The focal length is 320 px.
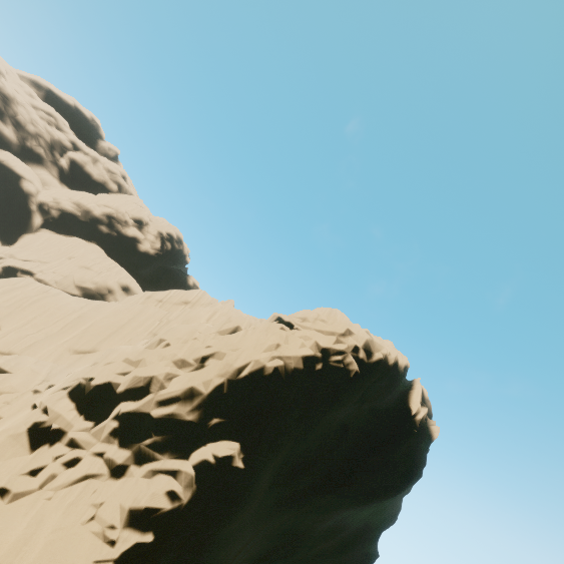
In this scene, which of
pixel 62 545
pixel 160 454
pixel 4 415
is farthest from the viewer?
pixel 4 415

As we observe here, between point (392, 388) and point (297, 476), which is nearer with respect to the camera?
point (297, 476)

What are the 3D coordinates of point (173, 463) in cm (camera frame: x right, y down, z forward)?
(-476, 807, 1427)

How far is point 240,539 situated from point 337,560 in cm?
957

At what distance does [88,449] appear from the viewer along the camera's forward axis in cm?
1551

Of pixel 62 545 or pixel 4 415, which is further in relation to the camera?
pixel 4 415

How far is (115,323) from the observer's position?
98.8ft

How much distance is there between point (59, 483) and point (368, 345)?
55.6ft

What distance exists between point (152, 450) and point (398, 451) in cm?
1379

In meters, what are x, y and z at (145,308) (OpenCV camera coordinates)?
(-14.46, 2.88, 34.75)

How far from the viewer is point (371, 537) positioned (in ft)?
71.4

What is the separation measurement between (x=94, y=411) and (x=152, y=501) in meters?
6.34

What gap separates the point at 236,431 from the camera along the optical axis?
14.8 metres

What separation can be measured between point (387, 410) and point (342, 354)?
5899mm

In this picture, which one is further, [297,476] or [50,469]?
[297,476]

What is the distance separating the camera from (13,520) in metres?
12.5

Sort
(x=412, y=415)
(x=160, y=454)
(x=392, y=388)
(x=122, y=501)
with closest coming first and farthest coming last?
(x=122, y=501), (x=160, y=454), (x=412, y=415), (x=392, y=388)

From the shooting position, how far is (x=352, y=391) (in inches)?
740

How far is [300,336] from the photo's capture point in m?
19.1

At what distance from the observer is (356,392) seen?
63.7 ft

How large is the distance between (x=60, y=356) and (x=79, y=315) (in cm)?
569

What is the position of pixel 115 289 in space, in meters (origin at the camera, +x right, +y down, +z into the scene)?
(-38.02, 1.81, 75.06)

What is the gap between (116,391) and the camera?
16.9 m
